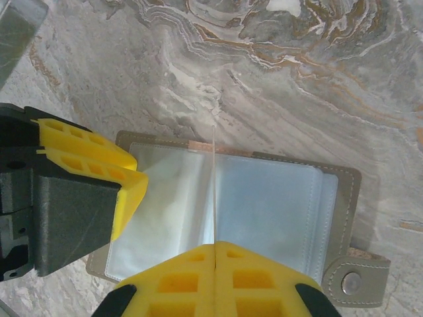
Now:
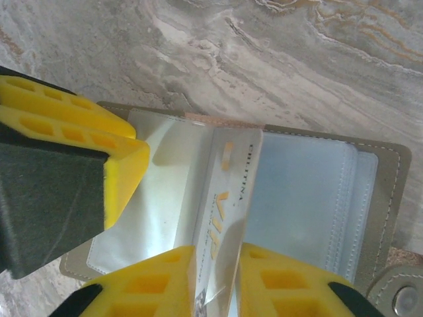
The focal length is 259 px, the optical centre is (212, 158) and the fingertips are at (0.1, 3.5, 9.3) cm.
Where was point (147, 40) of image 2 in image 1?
[163, 82]
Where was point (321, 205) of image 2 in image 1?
[295, 216]
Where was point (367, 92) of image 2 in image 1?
[334, 136]
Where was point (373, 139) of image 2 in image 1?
[334, 164]
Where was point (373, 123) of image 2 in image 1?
[337, 161]
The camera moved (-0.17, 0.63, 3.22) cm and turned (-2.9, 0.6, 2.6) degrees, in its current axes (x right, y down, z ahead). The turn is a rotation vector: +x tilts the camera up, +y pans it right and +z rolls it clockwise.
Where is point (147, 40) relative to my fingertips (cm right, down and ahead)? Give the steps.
In image 1: (163, 82)
Lens distortion: small
Without the rotation = (163, 82) rotated by (2.9, -0.6, -2.6) degrees = (156, 70)
Shift in y = 70 − 40 = 30 px
Pixels from centre = 70 − 158 = -88 px
Depth = (focal length × move down − pixels from centre × move ahead) ÷ shift = (259 × 0.63 − (-88) × 3.22) ÷ 30 = (163.17 − (-283.36)) ÷ 30 = 446.53 ÷ 30 = 14.9 cm
Right of the camera = (x − centre x) × depth ÷ focal length = (147 − 212) × 14.9 ÷ 259 = -3.7 cm
Down from the camera = (y − centre y) × depth ÷ focal length = (40 − 158) × 14.9 ÷ 259 = -6.8 cm
Offset = (right, down, depth) − fingertips = (-3.7, -6.8, 14.9) − (0.1, 3.5, 9.3) = (-3.8, -10.3, 5.6) cm
Between the fingers? no
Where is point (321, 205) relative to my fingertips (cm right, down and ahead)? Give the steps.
In image 1: (295, 216)
Lens distortion: small
Without the rotation = (295, 216) rotated by (2.9, -0.6, -2.6) degrees = (293, 199)
Shift in x = 293 − 321 = -28 px
Pixels from centre = 293 − 212 = 81 px
Depth = (focal length × move right − pixels from centre × move ahead) ÷ shift = (259 × (-0.17) − 81 × 3.22) ÷ (-28) = (-44.03 − 260.82) ÷ (-28) = -304.85 ÷ (-28) = 10.9 cm
Right of the camera = (x − centre x) × depth ÷ focal length = (321 − 212) × 10.9 ÷ 259 = 4.6 cm
Down from the camera = (y − centre y) × depth ÷ focal length = (205 − 158) × 10.9 ÷ 259 = 2.0 cm
Offset = (right, down, depth) − fingertips = (4.6, 2.0, 10.9) − (0.1, 3.5, 9.3) = (4.5, -1.5, 1.6) cm
Between the fingers? no
